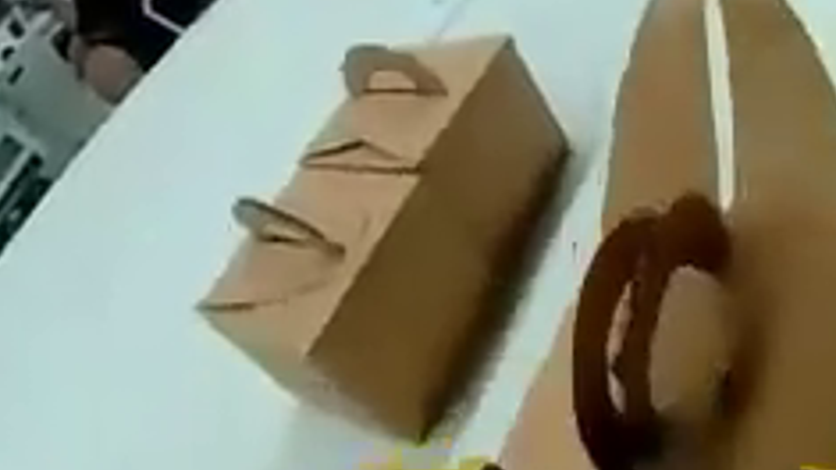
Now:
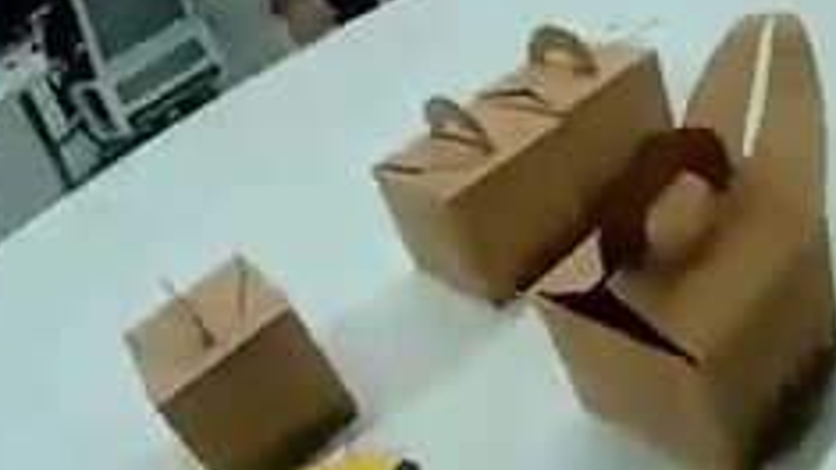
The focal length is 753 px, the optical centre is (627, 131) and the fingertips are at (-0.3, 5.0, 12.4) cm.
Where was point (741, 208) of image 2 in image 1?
[767, 297]
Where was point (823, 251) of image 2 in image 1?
out of view
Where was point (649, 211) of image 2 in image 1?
[648, 354]
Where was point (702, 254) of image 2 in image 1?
[742, 392]
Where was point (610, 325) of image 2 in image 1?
out of view
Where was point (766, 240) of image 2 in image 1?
[824, 345]
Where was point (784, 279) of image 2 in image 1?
out of view
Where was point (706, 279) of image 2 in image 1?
[760, 430]
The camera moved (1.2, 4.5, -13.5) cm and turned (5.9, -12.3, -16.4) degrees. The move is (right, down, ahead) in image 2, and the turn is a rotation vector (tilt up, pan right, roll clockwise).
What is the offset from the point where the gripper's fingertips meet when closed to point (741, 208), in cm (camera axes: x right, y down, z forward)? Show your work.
Match in image 1: (767, 297)
Lens distortion: small
Corrected for the turn = (767, 297) rotated by (-5.9, 12.3, 16.4) degrees = (878, 453)
Parallax in y = 453 - 208 = 245 px
Pixels from centre = 453 - 131 = 322 px
Depth = (focal length · move down - pixels from centre · move ahead) / parallax = (753 · 4.5 - 322 · (-13.5)) / 245 = (3388.5 - (-4347)) / 245 = 7735.5 / 245 = 31.6 cm
Right of the camera = (x - centre x) · depth / focal length = (741 - 627) · 31.6 / 753 = 4.8 cm
Down from the camera = (y - centre y) · depth / focal length = (208 - 131) · 31.6 / 753 = 3.2 cm
From the fingertips = (right, down, depth) - fingertips = (4.8, 3.2, 31.6) - (-0.3, 5.0, 12.4) = (5.1, -1.8, 19.2) cm
Is that point where the fingertips would close? no
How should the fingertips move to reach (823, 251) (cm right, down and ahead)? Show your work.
Match in image 1: out of view, so can't triangulate
Depth ≈ 32.2 cm
Right of the camera ≈ 8.7 cm
Down from the camera ≈ 5.3 cm
From the fingertips = (right, down, depth) - fingertips = (8.7, 5.3, 32.2) - (-0.3, 5.0, 12.4) = (9.0, 0.3, 19.8) cm
Is that point where the fingertips would close? no
